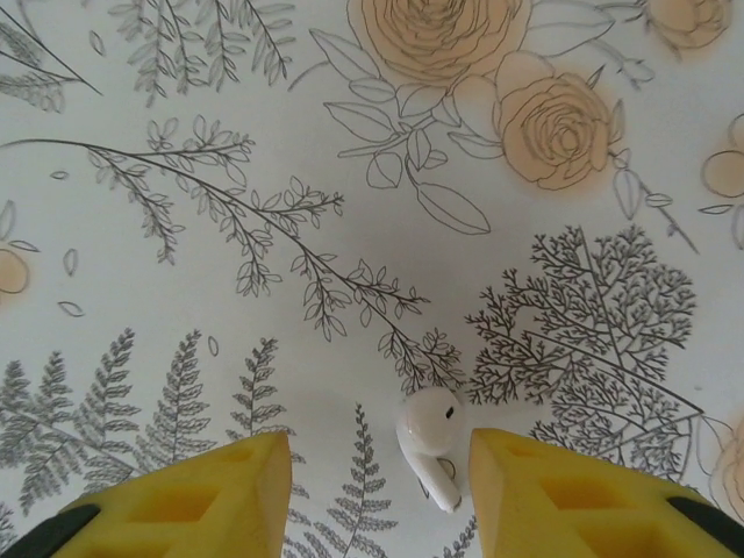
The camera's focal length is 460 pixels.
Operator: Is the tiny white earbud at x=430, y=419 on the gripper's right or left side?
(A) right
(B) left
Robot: A
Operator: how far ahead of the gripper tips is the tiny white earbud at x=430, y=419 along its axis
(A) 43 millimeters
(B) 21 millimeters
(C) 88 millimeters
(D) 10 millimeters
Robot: B
